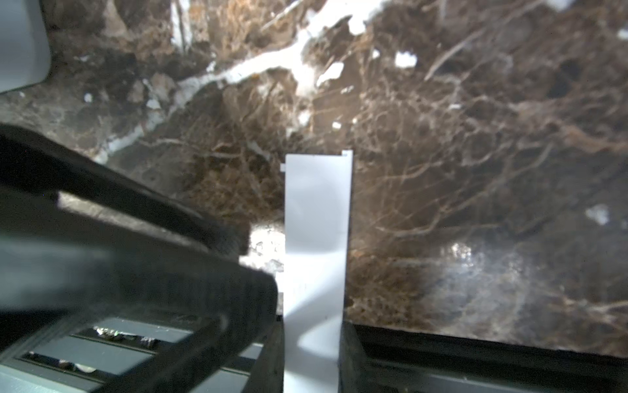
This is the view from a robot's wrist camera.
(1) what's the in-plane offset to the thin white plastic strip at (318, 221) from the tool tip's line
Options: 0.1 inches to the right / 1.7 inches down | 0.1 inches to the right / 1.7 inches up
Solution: 0.1 inches to the right / 1.7 inches up
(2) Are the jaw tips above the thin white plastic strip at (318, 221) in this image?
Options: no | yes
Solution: no
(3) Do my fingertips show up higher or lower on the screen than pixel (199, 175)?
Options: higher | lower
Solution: lower
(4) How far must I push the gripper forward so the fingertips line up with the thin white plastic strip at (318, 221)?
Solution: 0.4 inches.
